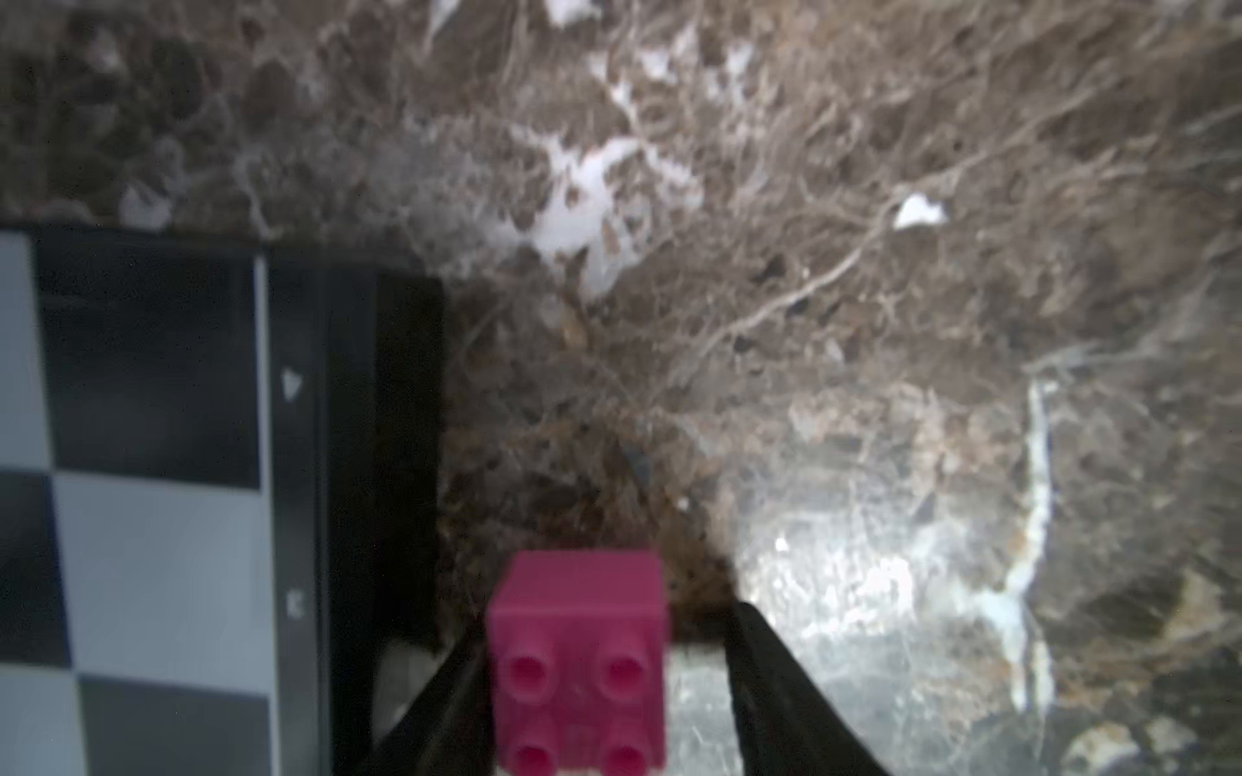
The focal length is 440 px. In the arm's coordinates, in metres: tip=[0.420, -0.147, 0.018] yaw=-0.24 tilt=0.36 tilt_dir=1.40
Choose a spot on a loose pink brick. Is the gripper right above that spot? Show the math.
Loose pink brick: pixel (581, 661)
Where the gripper would land: (610, 622)
Error right in the picture ≈ -0.005 m
Error up in the picture ≈ 0.004 m
Picture right, in the arm's axes = (cos(yaw), sin(yaw)) = (cos(-0.24), sin(-0.24)) = (0.971, -0.238)
Picture up, in the arm's axes = (-sin(yaw), cos(yaw)) = (0.238, 0.971)
Move = error right * picture right + error up * picture up = -0.005 * (0.971, -0.238) + 0.004 * (0.238, 0.971) = (-0.004, 0.005) m
Target = tip + move = (0.420, -0.147) + (-0.004, 0.005) = (0.416, -0.142) m
Length of the move = sqrt((-0.004)^2 + 0.005^2) = 0.006 m
Lined up (within 0.02 m)? 0.006 < 0.02, so yes
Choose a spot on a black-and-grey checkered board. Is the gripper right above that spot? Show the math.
Black-and-grey checkered board: pixel (134, 471)
Where the gripper would land: (610, 622)
Error right in the picture ≈ -0.071 m
Error up in the picture ≈ 0.040 m
Picture right, in the arm's axes = (cos(yaw), sin(yaw)) = (cos(-0.24), sin(-0.24)) = (0.971, -0.238)
Picture up, in the arm's axes = (-sin(yaw), cos(yaw)) = (0.238, 0.971)
Move = error right * picture right + error up * picture up = -0.071 * (0.971, -0.238) + 0.040 * (0.238, 0.971) = (-0.059, 0.056) m
Target = tip + move = (0.420, -0.147) + (-0.059, 0.056) = (0.361, -0.091) m
Length of the move = sqrt((-0.059)^2 + 0.056^2) = 0.081 m
Lined up (within 0.02 m)? 0.081 >= 0.02, so no
